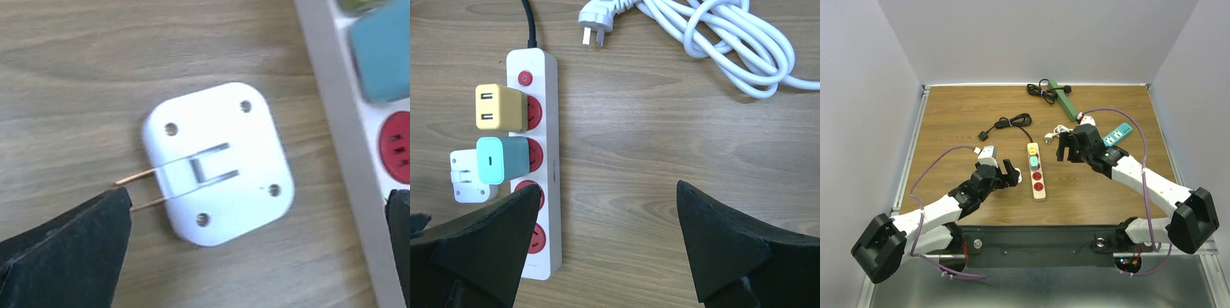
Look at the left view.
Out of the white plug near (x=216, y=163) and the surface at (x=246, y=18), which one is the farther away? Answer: The more distant is the surface at (x=246, y=18).
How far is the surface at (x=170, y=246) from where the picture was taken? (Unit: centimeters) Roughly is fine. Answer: Approximately 21 cm.
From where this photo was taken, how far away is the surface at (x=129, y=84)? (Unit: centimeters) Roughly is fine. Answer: 21 cm or so.
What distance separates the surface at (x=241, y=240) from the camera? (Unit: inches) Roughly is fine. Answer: The surface at (x=241, y=240) sits about 9 in away.
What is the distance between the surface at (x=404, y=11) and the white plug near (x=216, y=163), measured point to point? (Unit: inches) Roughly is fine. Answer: They're about 4 in apart.
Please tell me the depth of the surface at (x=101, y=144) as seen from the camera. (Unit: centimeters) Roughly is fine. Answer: 21 cm.
